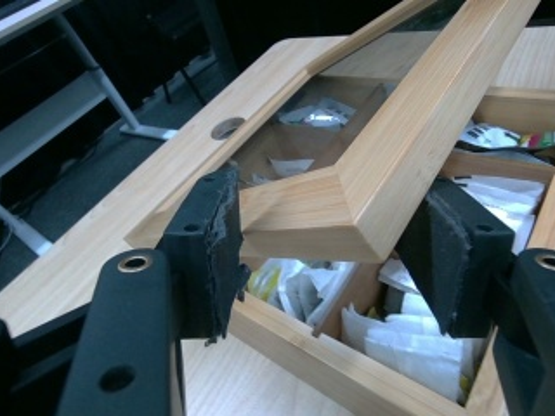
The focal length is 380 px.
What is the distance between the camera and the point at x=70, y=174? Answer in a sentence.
I'd estimate 2074 mm.
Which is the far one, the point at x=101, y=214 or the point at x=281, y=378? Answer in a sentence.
The farther one is the point at x=101, y=214.
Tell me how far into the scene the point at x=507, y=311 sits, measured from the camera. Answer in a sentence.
The point at x=507, y=311 sits about 68 mm away.
